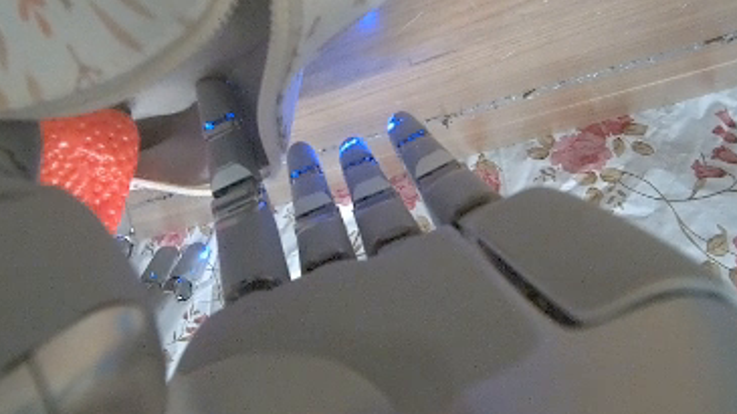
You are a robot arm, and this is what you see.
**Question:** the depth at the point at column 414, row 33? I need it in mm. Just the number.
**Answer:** 184

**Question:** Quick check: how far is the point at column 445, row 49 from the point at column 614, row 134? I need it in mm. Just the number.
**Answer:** 430

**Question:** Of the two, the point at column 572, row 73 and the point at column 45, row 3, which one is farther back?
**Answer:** point at column 572, row 73

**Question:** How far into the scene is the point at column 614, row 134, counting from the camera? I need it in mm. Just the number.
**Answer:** 562

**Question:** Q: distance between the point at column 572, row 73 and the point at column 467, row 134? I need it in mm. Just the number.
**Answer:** 131

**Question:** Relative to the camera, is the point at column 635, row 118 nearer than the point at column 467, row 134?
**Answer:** Nope.

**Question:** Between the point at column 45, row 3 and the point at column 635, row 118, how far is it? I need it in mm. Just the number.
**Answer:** 618

